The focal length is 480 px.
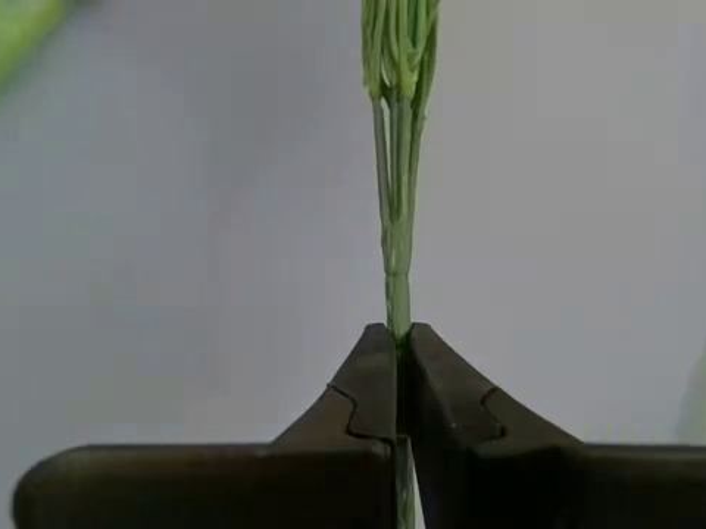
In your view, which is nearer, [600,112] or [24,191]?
[24,191]

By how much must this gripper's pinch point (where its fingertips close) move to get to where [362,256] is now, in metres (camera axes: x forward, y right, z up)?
(0.206, -0.004, 0.025)

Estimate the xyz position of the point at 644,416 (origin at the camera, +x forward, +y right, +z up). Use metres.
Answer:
(0.354, 0.220, -0.115)

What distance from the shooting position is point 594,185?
35.3cm

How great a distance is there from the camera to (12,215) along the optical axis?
27.6 cm

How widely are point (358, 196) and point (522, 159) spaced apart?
12.5 cm

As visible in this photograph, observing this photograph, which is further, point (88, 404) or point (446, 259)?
point (446, 259)

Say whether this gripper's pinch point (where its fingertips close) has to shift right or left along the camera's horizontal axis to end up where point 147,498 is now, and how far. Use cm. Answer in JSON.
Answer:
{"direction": "left", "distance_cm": 2.6}

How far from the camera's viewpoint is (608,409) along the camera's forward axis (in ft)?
1.142

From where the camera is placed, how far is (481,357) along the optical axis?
0.330 m

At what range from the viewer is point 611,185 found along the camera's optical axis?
356mm

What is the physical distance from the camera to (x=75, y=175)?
0.283m

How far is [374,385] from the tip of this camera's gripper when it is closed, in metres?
0.035

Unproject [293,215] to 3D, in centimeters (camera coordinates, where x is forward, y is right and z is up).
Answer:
(30.8, -3.8, 3.2)

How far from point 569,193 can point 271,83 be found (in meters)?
0.225

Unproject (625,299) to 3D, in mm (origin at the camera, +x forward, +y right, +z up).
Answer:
(355, 205, -26)

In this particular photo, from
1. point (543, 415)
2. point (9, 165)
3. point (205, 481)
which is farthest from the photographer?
point (543, 415)

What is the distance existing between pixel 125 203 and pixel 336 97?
5.87 inches

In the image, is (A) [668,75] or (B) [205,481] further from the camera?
(A) [668,75]

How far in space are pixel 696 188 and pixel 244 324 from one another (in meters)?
0.360

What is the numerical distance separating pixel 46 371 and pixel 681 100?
488mm

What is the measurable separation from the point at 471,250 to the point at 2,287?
29.3 cm

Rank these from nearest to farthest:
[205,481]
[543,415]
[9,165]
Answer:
[205,481] → [9,165] → [543,415]

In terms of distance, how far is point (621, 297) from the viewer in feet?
1.161

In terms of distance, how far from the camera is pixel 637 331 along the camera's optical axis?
35.6 centimetres

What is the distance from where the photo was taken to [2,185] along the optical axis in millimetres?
275

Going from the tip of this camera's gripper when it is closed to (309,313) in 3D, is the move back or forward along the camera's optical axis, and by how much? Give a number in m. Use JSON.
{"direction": "forward", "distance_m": 0.199}
